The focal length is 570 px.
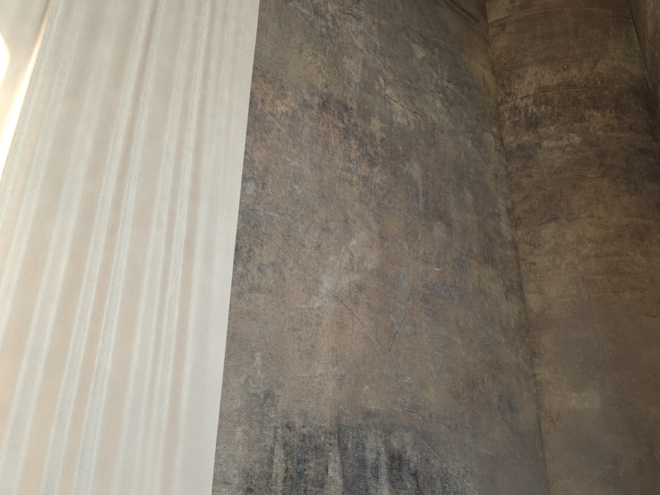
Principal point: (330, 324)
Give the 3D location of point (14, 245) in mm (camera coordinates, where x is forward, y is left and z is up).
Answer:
(3384, 1885, 467)

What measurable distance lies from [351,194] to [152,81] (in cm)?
209

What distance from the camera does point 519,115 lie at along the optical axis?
26.1 feet

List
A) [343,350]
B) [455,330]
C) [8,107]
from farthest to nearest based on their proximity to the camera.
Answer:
1. [455,330]
2. [343,350]
3. [8,107]

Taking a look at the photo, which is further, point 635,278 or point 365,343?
point 635,278

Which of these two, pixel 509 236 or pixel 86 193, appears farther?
pixel 509 236

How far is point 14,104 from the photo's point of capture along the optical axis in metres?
3.67

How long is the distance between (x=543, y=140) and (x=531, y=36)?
6.40 ft

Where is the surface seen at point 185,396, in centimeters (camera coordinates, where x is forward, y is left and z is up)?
(371, 95, -47)

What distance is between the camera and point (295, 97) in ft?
18.3

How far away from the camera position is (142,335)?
3.67 metres

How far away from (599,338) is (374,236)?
293cm

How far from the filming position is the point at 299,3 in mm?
6096

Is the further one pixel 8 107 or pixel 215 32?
pixel 215 32

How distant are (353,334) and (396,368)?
1.81 ft

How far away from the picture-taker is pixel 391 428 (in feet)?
16.3

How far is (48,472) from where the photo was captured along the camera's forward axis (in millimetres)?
3098

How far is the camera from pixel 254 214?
4.80 meters

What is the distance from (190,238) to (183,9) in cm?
214

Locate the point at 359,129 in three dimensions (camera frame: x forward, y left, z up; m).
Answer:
(6.03, -0.31, 2.07)

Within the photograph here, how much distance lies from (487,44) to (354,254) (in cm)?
528

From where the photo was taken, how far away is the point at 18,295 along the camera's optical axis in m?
3.32

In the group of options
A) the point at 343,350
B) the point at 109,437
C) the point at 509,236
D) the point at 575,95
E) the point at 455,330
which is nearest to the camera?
the point at 109,437
